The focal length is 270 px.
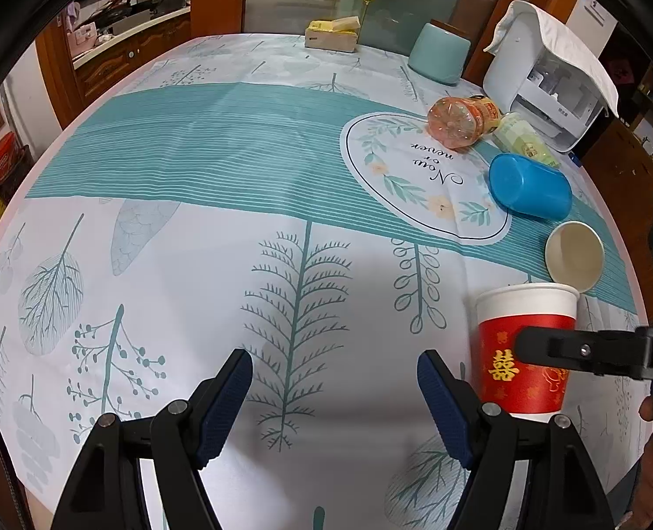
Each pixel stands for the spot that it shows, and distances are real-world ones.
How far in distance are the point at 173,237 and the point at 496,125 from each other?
0.40m

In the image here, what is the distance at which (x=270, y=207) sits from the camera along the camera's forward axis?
7.40 inches

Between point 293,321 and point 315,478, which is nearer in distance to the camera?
point 315,478

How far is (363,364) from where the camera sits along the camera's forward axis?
144 millimetres

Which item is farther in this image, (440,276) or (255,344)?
(440,276)

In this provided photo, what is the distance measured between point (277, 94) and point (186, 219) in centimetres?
20.9

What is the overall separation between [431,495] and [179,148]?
33.6cm

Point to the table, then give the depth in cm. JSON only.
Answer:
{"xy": [158, 258], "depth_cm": 15.6}

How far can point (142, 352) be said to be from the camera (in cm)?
12.5

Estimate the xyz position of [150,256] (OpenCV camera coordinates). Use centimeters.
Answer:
(-12.0, -0.8, 15.5)

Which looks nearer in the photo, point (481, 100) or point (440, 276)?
point (440, 276)

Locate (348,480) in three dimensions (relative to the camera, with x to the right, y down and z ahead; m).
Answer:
(0.011, 0.115, 0.110)

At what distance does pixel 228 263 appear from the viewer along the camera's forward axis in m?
0.16

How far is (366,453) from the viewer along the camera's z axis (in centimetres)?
11.8

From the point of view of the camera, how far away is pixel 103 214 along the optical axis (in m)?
0.17

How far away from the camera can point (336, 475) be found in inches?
4.35

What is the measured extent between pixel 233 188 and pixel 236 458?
0.597ft

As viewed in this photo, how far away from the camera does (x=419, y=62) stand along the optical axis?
0.41 meters

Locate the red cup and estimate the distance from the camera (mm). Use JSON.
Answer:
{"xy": [502, 341], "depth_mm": 115}
